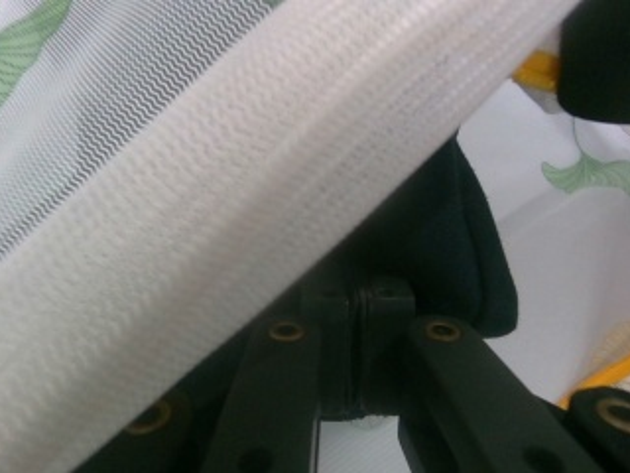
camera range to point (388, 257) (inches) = 3.5
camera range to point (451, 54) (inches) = 2.5
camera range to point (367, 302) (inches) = 3.1
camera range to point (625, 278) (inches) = 7.4
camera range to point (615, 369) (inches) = 6.5
